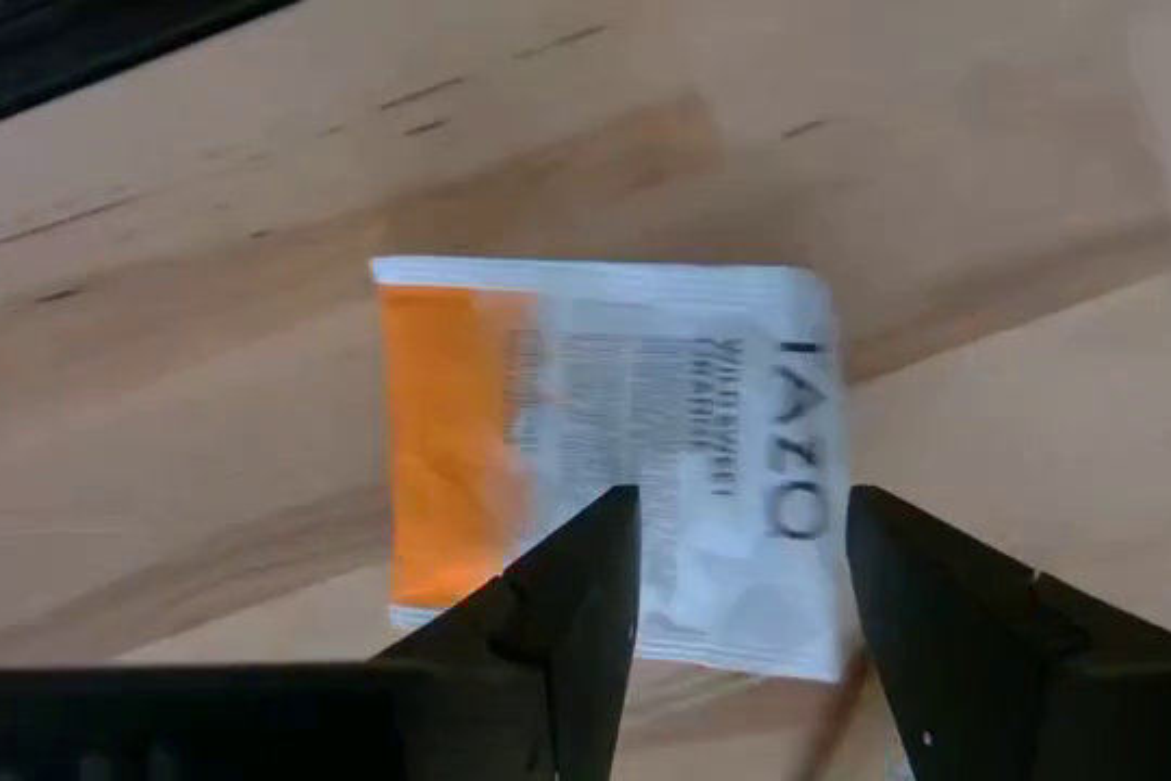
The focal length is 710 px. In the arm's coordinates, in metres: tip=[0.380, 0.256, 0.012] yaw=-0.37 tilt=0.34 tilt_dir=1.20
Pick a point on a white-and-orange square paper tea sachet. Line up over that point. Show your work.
White-and-orange square paper tea sachet: pixel (612, 454)
Where the gripper would land: (751, 498)
Gap right in the picture: about -0.024 m
Gap up in the picture: about 0.008 m
Picture right, in the arm's axes = (cos(yaw), sin(yaw)) = (cos(-0.37), sin(-0.37)) = (0.932, -0.362)
Picture up, in the arm's axes = (-sin(yaw), cos(yaw)) = (0.362, 0.932)
Move = gap right * picture right + gap up * picture up = -0.024 * (0.932, -0.362) + 0.008 * (0.362, 0.932) = (-0.019, 0.016) m
Goal = tip + move = (0.380, 0.256) + (-0.019, 0.016) = (0.361, 0.272) m
Distance to move = sqrt((-0.019)^2 + 0.016^2) = 0.025 m
Already lined up (within 0.02 m)? 0.025 >= 0.02, so no
